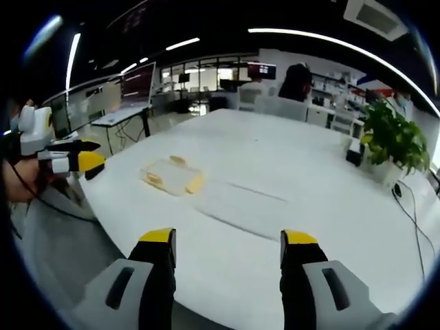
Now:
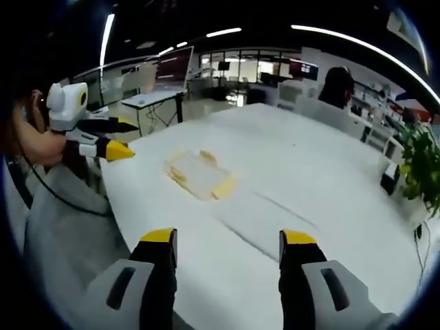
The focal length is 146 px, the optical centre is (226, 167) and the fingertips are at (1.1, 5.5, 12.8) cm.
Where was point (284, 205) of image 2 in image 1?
[256, 190]
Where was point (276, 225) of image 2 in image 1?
[252, 206]
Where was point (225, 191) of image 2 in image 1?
[198, 186]
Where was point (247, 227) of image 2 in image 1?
[224, 213]
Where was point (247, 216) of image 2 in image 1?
[222, 203]
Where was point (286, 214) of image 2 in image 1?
[260, 197]
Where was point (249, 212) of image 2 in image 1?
[223, 199]
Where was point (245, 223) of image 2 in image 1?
[221, 208]
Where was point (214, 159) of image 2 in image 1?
[183, 161]
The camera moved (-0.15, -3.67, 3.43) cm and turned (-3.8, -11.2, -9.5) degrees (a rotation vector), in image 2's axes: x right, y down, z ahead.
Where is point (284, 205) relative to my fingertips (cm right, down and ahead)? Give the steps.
In image 1: (256, 190)
Lens distortion: too large to triangulate
Depth: about 28.3 cm
Right of the camera: about 12.3 cm
Down from the camera: about 8.1 cm
Offset = (right, down, depth) - fingertips = (12.3, 8.1, 28.3) - (1.1, 5.5, 12.8) = (11.2, 2.6, 15.5) cm
Between the fingers? no
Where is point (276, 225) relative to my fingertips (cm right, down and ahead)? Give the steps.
In image 1: (252, 206)
Lens distortion: too large to triangulate
Depth: about 24.7 cm
Right of the camera: about 9.5 cm
Down from the camera: about 10.8 cm
Offset = (right, down, depth) - fingertips = (9.5, 10.8, 24.7) - (1.1, 5.5, 12.8) = (8.4, 5.3, 11.9) cm
Between the fingers? no
